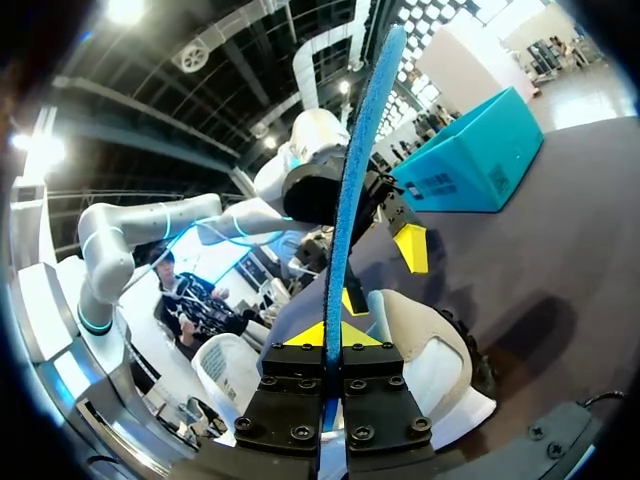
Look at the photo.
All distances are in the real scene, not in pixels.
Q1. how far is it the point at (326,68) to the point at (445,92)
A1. It comes to 3599 millimetres.

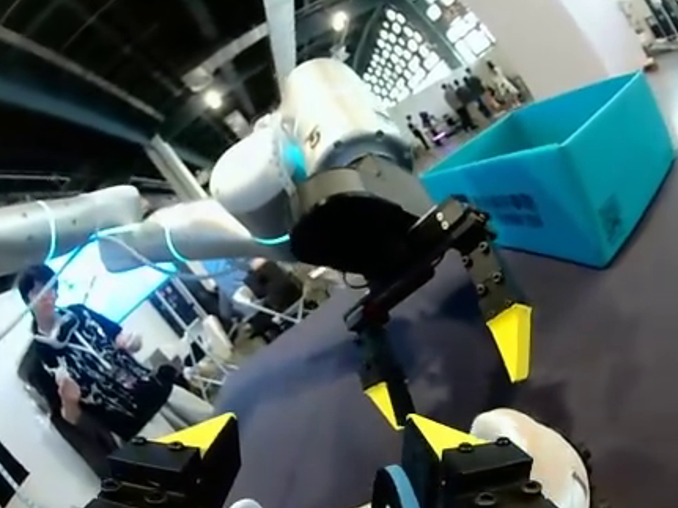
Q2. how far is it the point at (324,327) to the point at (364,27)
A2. It comes to 8161 millimetres.

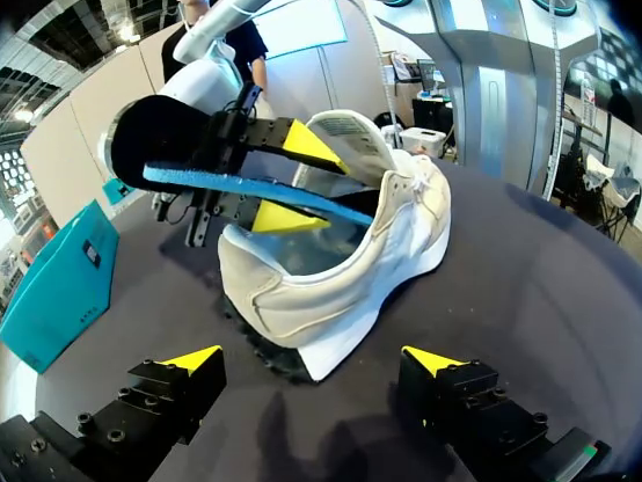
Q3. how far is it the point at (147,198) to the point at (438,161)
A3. It comes to 893 millimetres.

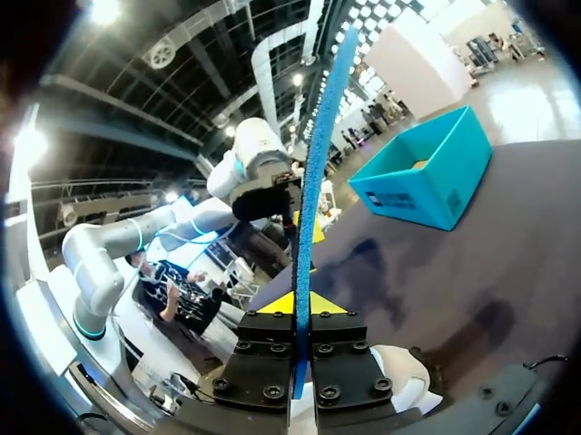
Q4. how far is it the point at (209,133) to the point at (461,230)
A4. It comes to 7250 millimetres.

